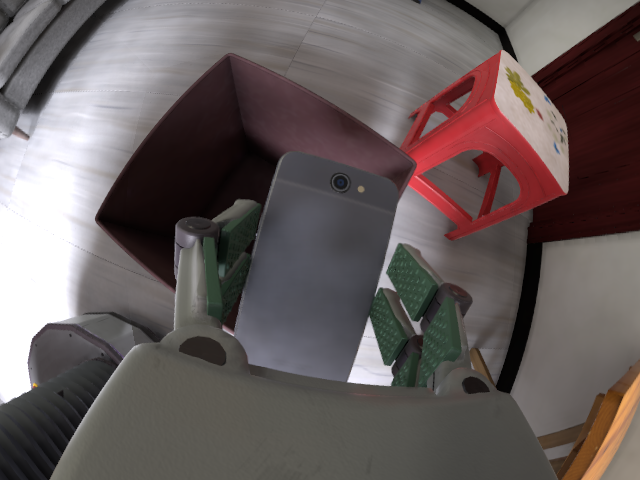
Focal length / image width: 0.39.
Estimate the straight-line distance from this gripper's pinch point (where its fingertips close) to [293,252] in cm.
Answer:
2.2

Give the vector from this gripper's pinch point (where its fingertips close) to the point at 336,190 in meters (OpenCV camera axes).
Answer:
(0.010, -0.047, 0.015)

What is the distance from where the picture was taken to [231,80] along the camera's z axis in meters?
0.38

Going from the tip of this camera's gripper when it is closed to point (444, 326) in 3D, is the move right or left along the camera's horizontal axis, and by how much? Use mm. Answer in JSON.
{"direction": "right", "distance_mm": 40}

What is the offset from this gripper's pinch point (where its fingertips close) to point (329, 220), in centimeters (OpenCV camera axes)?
(0.6, -2.9, 1.5)

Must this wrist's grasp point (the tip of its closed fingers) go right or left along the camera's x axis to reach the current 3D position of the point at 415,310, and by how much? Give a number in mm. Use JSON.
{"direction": "right", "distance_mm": 42}

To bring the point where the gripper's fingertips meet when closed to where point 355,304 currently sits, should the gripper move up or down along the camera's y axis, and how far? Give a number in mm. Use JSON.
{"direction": "down", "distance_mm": 20}

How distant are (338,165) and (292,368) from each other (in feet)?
0.42

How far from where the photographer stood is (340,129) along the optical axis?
37.4 cm

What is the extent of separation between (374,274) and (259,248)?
0.227 feet

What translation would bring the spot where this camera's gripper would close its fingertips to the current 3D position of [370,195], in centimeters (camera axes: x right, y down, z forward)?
(3.1, -4.5, 1.8)

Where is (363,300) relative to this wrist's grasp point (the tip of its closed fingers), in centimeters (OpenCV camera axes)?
(2.6, 1.8, 1.7)

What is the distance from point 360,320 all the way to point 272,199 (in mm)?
89

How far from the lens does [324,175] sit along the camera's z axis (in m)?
0.14

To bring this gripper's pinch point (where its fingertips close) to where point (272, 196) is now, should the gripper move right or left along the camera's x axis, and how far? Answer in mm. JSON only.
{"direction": "left", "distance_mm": 27}

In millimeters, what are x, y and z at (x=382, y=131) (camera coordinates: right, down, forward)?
(216, -375, 786)

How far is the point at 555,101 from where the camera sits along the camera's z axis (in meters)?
0.73

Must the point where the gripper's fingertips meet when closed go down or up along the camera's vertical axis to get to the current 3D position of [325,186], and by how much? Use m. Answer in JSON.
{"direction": "up", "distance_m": 0.049}

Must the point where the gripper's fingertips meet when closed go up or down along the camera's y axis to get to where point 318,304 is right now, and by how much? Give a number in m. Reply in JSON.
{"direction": "down", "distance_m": 0.019}

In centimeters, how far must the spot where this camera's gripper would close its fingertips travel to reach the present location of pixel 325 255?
1.8
